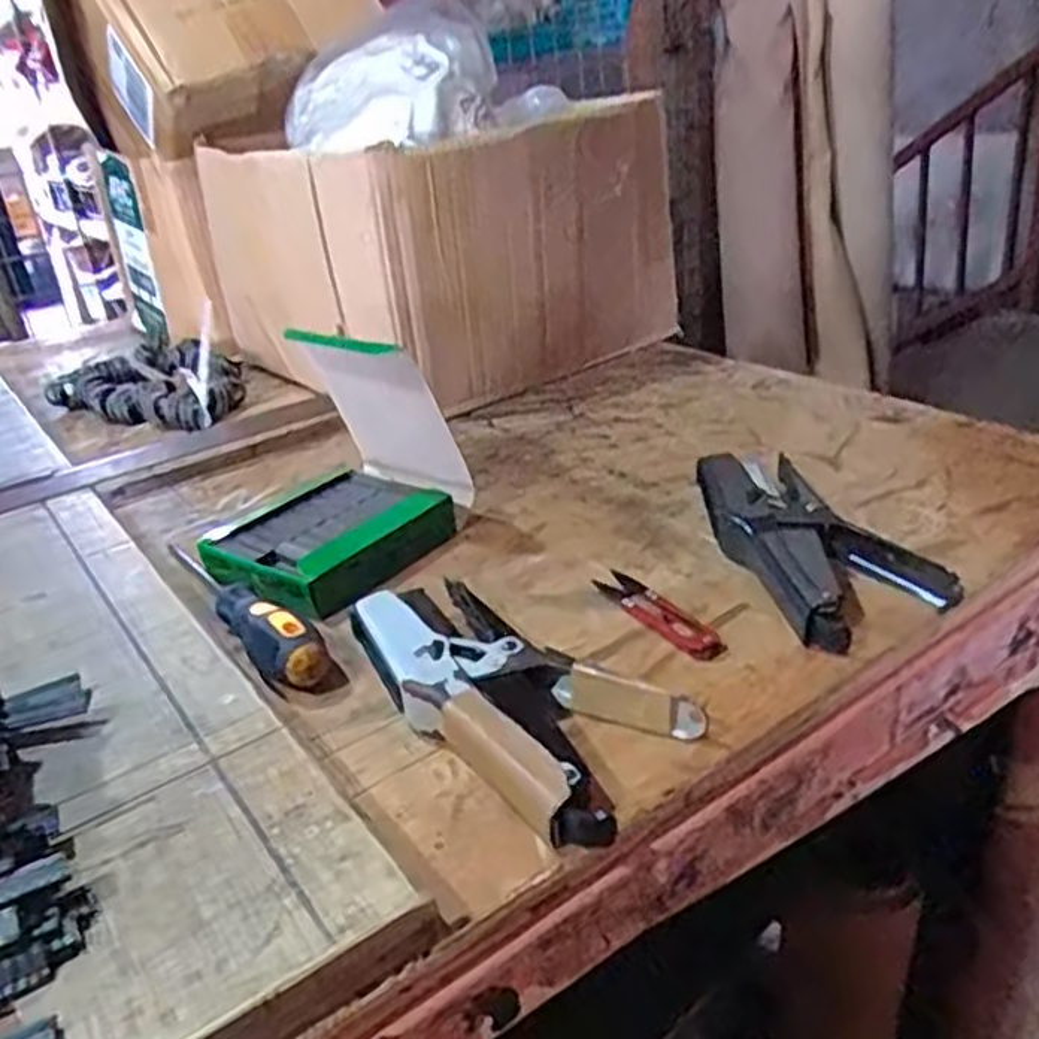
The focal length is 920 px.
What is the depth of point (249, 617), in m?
0.513
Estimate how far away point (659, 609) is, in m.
0.507
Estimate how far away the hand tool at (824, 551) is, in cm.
54.3
